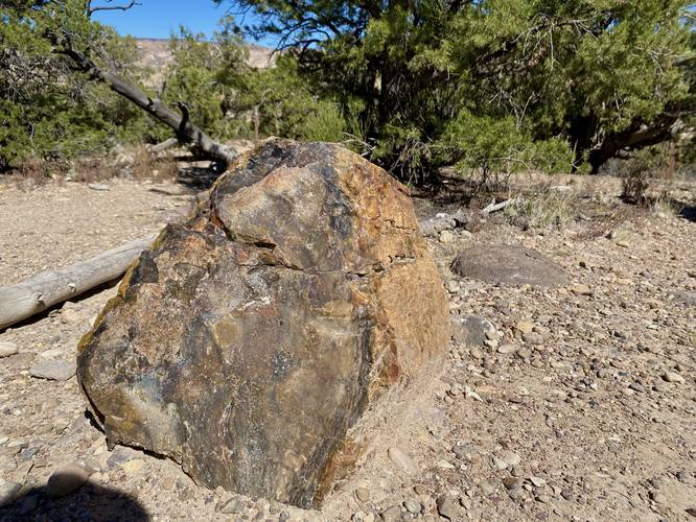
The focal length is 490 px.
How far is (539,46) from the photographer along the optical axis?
640cm

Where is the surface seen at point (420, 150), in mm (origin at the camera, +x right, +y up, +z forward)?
(980, 1488, 6656)

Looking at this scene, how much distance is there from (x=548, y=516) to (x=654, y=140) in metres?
9.62

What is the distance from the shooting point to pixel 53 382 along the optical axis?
277 cm

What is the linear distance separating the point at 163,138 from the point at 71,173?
2.91 metres

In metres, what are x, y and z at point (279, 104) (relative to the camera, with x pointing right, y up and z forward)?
(-1.09, 2.48, 7.82)

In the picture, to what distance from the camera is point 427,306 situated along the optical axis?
8.27ft

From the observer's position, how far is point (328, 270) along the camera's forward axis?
2.07 m

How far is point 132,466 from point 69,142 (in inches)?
297

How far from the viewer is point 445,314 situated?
9.00 ft

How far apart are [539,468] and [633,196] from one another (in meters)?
7.08

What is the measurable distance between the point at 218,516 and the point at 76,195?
646 cm

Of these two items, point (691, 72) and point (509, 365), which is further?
point (691, 72)

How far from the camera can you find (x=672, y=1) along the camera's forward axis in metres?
5.75

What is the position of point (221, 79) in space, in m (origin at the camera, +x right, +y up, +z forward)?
(-2.01, 2.86, 7.79)

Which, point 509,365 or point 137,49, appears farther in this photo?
point 137,49

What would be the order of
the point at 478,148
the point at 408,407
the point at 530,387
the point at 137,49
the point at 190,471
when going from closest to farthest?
the point at 190,471
the point at 408,407
the point at 530,387
the point at 478,148
the point at 137,49

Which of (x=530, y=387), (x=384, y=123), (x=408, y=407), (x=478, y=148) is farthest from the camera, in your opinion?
(x=384, y=123)

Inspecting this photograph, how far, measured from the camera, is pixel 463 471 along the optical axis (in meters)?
2.15

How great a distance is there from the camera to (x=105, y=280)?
4008 mm

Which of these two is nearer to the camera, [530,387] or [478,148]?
[530,387]

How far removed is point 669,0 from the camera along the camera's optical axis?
5754 millimetres

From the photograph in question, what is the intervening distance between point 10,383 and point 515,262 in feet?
12.7
